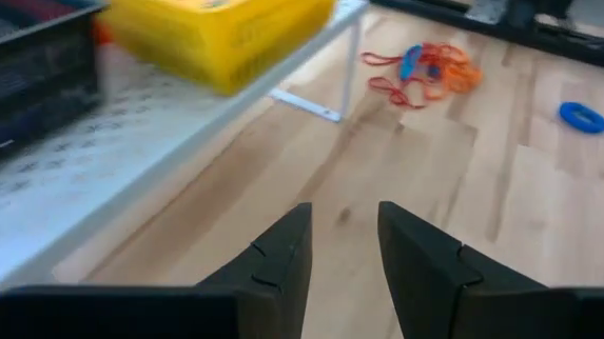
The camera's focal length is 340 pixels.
Query: Check whether the black basket seen at [38, 90] lies right of the TCP. Reply YES or NO.
Result: NO
Query: Determine the left-right offset of the yellow basket seen at [212, 23] from the fingertips. In m, please. A rough figure will do.
Result: For the yellow basket seen at [212, 23]: 0.06m left.
Query: What is the forward (approach-axis) distance from the jaw tips to the yellow basket seen at [212, 23] (m)? A rough figure will do.
Result: 0.07m forward.
Query: Looking at the wrist camera feed, what's the up/down separation between the yellow basket seen at [212, 23] and the gripper's pointing line (m)? A rough figure will do.
Result: 0.06m up.
Query: How far should the end effector advance along its axis to be level with the black basket seen at [38, 90] (m)? A rough figure will do.
Result: 0.05m more.
